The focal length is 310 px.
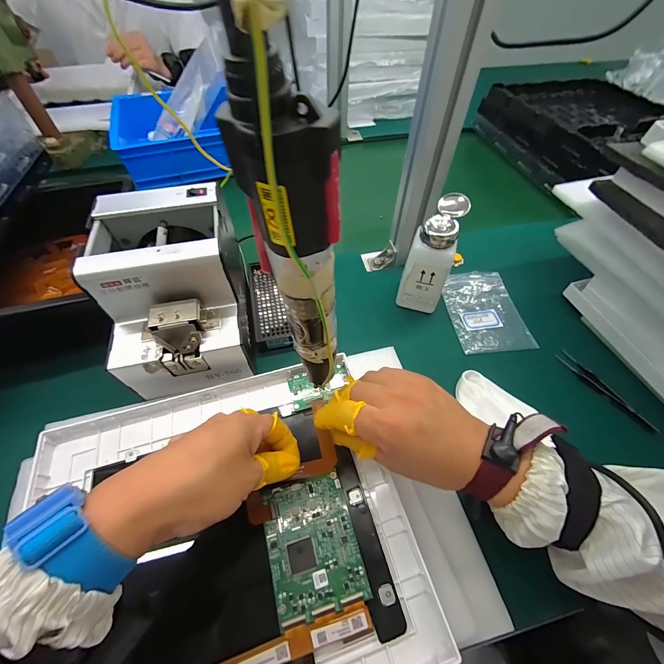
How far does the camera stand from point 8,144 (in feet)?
1.43

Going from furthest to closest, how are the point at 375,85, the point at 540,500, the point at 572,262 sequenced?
the point at 375,85
the point at 572,262
the point at 540,500

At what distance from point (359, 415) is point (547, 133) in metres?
0.69

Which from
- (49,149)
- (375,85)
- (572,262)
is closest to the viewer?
(572,262)

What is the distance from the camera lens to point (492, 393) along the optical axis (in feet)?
1.14

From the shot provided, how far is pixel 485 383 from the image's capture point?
0.35 meters

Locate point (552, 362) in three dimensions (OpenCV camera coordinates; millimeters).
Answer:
(273, 38, 387)

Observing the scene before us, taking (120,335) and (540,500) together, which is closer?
(540,500)

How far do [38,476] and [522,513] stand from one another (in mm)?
401

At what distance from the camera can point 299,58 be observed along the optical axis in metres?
0.68

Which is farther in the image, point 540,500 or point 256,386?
point 256,386

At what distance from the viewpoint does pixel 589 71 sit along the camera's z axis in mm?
730

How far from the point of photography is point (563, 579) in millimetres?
223

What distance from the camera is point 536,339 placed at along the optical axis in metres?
0.40

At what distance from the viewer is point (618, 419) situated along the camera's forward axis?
34.9 centimetres

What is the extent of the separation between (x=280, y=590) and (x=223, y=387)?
0.604ft

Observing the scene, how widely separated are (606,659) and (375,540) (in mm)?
524

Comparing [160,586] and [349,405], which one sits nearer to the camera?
[349,405]

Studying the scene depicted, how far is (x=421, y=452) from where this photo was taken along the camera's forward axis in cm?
21.5

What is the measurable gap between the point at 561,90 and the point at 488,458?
3.089 ft

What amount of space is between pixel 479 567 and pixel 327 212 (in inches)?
12.02

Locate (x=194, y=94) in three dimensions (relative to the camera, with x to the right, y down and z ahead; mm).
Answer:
(-236, -408, 535)

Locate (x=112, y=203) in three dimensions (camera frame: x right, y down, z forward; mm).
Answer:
(-233, -137, 331)
